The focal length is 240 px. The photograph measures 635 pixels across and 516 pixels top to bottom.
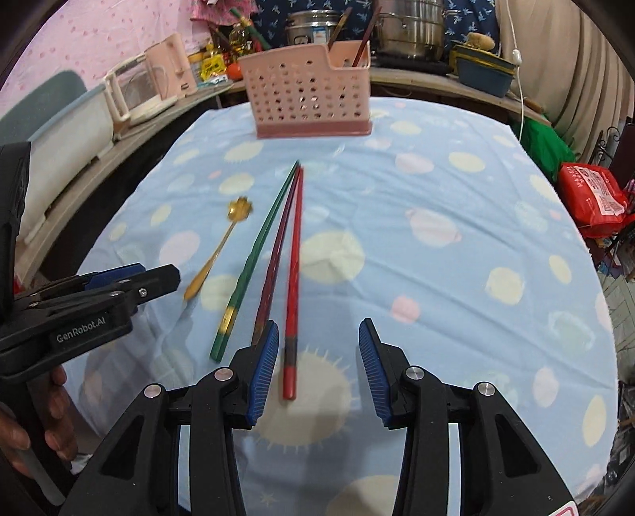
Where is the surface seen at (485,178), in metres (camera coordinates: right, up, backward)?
(0.203, 0.107, -0.235)

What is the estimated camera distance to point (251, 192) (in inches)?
10.13

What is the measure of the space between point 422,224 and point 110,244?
38.2 centimetres

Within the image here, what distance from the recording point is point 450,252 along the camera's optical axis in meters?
0.179

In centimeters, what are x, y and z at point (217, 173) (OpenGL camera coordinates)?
(-14.0, 12.8, -29.9)

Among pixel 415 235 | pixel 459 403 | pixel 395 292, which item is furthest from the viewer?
pixel 415 235

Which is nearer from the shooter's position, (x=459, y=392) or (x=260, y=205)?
(x=459, y=392)

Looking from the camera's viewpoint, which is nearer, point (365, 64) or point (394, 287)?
point (394, 287)

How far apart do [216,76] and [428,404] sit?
3.585ft

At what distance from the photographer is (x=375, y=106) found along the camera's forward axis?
0.400m

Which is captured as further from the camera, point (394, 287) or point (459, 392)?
point (394, 287)

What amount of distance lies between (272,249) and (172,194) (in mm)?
204

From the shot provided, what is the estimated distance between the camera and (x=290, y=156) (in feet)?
0.971

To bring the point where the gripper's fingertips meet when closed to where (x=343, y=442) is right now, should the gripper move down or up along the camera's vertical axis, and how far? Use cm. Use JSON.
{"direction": "down", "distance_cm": 6.1}

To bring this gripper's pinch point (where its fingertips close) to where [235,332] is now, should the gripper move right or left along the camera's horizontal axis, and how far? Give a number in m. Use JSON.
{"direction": "left", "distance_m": 0.060}

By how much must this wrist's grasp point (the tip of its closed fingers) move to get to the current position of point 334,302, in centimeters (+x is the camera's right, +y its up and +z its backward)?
(0.9, 1.3, -3.7)

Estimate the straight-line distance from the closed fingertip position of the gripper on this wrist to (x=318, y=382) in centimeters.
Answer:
3.3

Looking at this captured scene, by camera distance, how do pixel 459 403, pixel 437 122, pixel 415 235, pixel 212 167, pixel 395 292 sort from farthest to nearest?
pixel 437 122 > pixel 212 167 > pixel 415 235 > pixel 395 292 > pixel 459 403

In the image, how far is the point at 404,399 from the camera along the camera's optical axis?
0.226ft

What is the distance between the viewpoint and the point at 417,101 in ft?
1.406

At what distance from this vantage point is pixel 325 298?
169mm

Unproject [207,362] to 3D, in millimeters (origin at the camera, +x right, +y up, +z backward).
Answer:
(-77, -66, -148)

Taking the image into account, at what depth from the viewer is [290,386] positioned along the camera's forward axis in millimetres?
133

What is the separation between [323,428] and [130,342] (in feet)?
0.570

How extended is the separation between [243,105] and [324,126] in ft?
1.169

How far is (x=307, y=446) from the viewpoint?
0.367 feet
